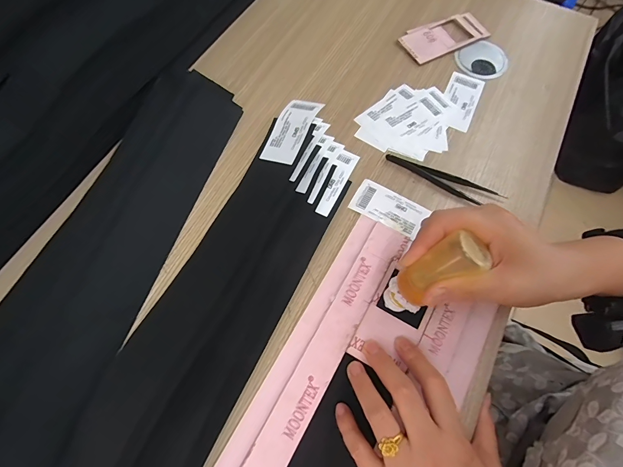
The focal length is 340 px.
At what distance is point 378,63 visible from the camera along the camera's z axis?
42.3 cm

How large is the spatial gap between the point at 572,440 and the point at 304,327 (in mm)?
207

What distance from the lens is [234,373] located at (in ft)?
0.896

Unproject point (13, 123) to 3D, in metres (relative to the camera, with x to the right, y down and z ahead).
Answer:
(-0.330, -0.122, 0.377)

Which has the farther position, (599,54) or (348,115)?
(599,54)

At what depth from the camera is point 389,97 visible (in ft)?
1.311

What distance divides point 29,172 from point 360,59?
1.336 ft

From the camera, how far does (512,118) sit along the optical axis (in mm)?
395

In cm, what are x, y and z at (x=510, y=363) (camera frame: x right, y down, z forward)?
(24.7, 16.2, 42.2)

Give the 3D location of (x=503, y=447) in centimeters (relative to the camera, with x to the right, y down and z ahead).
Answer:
(18.4, 20.5, 32.5)

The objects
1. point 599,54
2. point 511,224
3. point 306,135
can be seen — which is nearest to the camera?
point 511,224

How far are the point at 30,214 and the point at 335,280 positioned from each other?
34.4 cm

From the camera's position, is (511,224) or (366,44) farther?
(366,44)

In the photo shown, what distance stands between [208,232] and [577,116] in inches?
50.84

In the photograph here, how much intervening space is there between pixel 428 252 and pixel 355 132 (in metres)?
0.182

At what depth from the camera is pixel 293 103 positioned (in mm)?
368

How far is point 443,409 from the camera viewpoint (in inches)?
9.50

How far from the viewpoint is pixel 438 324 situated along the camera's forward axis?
0.969ft

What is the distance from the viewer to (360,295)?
30.5cm

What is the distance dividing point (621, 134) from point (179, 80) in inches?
50.89

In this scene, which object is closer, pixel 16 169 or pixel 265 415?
pixel 265 415

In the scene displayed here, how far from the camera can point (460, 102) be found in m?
0.402

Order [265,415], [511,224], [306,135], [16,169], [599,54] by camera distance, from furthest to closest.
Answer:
[599,54], [16,169], [306,135], [265,415], [511,224]
